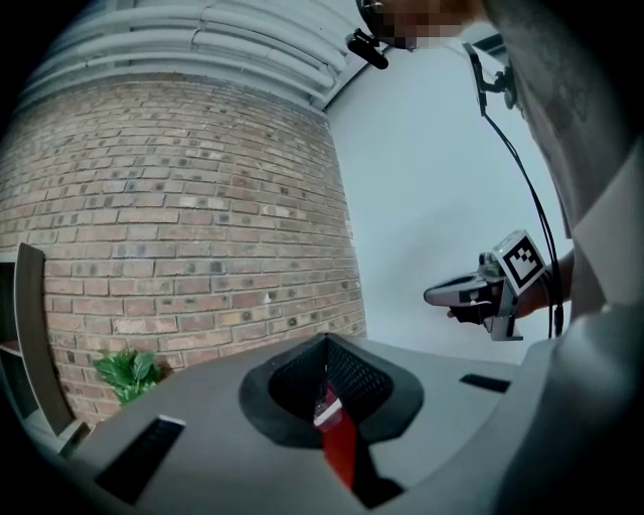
Q1. Along the viewing direction, how far away is point <217, 294> in millimeters? A rough figure will do.
A1. about 447 mm

Q2. Along the viewing direction, how far away is point <285, 183> in millimeters? A rough figure will do.
A2. about 692 mm

Q3. Along the viewing direction, how far away is point <206, 241> in millimeters? A rough figure will do.
A3. about 454 mm

Q4. Along the viewing direction, how far away is point <261, 240> in millimeters? A rough figure will do.
A4. about 574 mm

Q5. Along the viewing direction, how far away is point <186, 216> in millimeters? A rough figure will do.
A5. about 420 mm

Q6. Along the viewing direction, how far away is point <301, 123> in millimeters? A rough figure will do.
A6. about 866 mm

Q7. Point <325, 317> closer than 870 mm to the lens?
A7. yes

Q8. From point <217, 294>, how far is point <186, 216> in millimeters? A rough figure will do.
A8. about 296 mm

